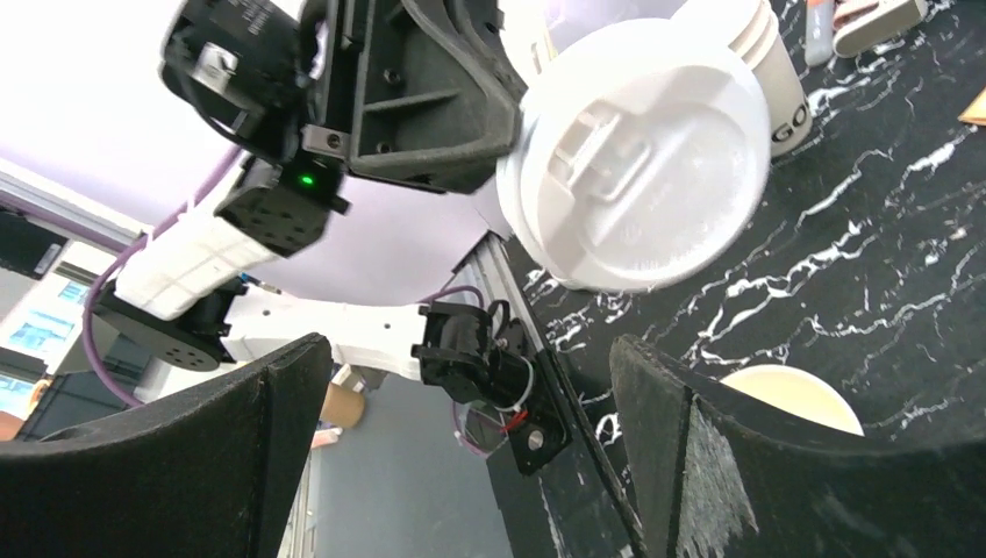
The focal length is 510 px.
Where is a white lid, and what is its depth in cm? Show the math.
Position in the image: (642, 151)
Edges: (589, 286), (687, 32)
Size in the image = √((687 - 589)² + (286 - 32)²) = 272 px
Actual size ≈ 8.2 cm
Distance = focal length · actual size / size in the image = 510 · 8.2 / 272 = 15.4 cm
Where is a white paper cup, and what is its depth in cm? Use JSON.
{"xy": [792, 390], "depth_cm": 26.3}
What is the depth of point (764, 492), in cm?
6.6
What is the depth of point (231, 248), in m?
0.36
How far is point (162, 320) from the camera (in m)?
0.45
